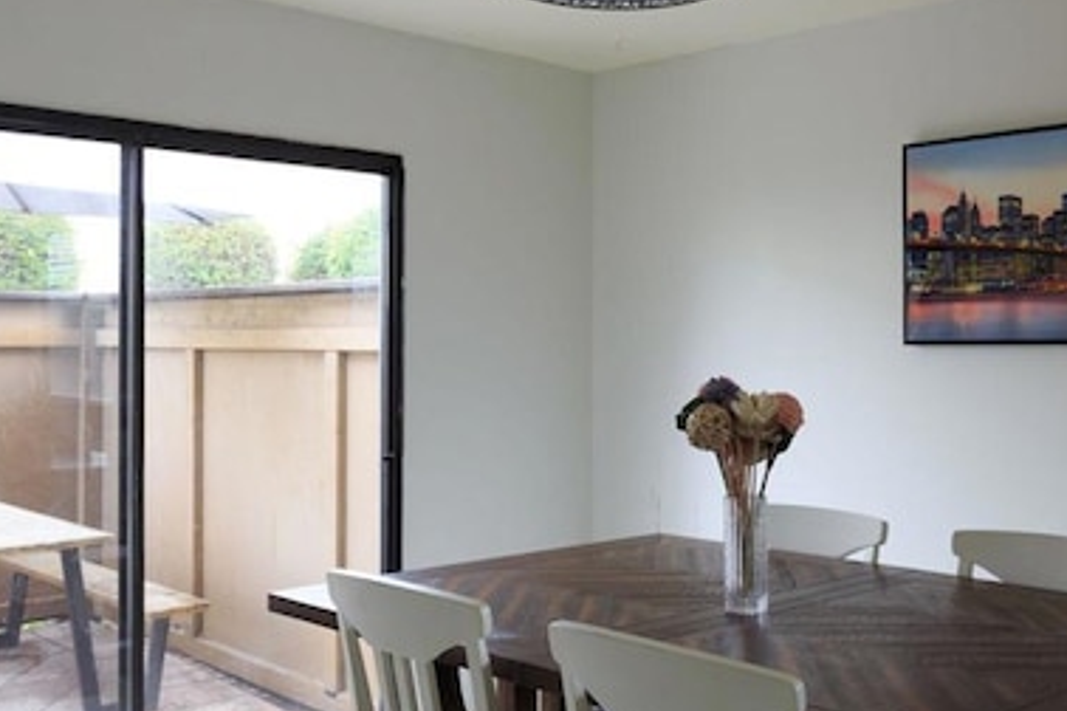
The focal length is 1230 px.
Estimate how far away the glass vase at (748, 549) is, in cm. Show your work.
Endpoints: (748, 496), (748, 617)
Actual size ≈ 22.6 cm
Size in the image = 617 - 496 = 121 px
Distance from the camera = focal length × actual size / size in the image = 1230 × 22.6 / 121 = 229.7 cm
